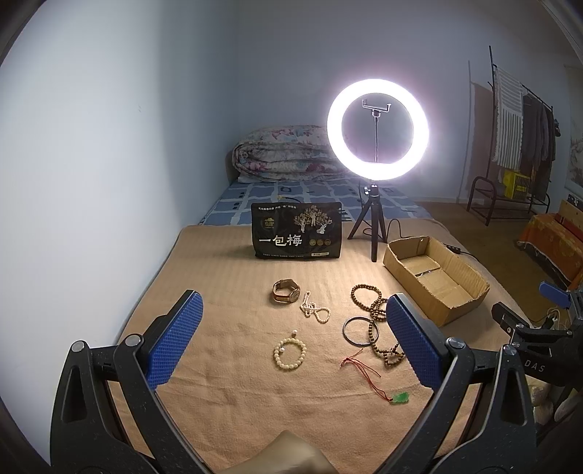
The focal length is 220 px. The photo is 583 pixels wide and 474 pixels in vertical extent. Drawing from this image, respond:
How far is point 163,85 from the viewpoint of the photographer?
501 mm

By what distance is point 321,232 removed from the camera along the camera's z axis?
58.7cm

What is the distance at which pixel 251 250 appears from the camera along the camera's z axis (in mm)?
645

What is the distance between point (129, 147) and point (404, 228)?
0.893 m

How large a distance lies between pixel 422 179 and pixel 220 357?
2.164m

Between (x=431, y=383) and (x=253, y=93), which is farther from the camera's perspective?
(x=253, y=93)

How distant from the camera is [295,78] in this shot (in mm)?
1423

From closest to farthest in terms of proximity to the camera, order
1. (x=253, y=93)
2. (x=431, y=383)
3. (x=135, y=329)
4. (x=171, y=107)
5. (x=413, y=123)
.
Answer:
(x=431, y=383) → (x=135, y=329) → (x=413, y=123) → (x=171, y=107) → (x=253, y=93)

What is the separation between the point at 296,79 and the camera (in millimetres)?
1430

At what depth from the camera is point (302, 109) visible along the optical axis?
1550 millimetres

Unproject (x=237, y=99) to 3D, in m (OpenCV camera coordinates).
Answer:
(-0.400, -0.960, 1.420)

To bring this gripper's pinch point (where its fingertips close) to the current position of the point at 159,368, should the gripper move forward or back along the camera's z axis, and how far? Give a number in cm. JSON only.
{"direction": "back", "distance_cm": 6.8}

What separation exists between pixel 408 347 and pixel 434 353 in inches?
0.79

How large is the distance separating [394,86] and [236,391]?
2.261 feet

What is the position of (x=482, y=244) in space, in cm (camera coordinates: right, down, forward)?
(141.1, 10.4, 121.6)

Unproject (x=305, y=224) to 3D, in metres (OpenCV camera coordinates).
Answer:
(0.034, -0.014, 0.587)

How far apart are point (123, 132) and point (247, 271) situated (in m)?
0.470

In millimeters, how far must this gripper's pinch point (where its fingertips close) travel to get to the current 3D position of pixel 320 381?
269

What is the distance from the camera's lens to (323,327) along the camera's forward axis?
399 millimetres

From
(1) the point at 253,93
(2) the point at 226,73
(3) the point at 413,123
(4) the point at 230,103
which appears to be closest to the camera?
(3) the point at 413,123

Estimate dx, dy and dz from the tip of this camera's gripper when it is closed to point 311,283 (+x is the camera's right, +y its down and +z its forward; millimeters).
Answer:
(46, 91, 384)

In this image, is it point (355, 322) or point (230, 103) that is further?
point (230, 103)

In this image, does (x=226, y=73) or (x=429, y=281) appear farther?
(x=226, y=73)

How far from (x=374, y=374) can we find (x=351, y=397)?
0.059 meters

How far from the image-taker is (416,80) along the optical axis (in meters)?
1.403

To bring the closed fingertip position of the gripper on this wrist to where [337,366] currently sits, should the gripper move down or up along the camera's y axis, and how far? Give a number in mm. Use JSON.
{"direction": "down", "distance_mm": 192}

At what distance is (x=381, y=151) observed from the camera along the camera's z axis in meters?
0.517
